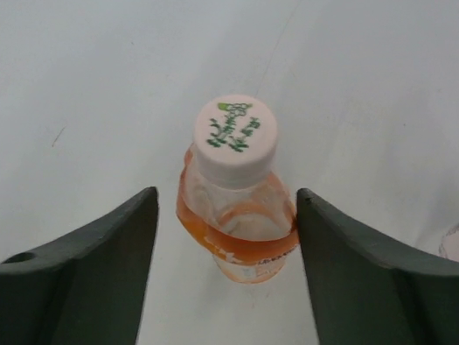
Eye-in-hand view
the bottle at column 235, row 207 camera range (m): 0.138
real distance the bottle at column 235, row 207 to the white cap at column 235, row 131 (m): 0.038
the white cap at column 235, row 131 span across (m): 0.027
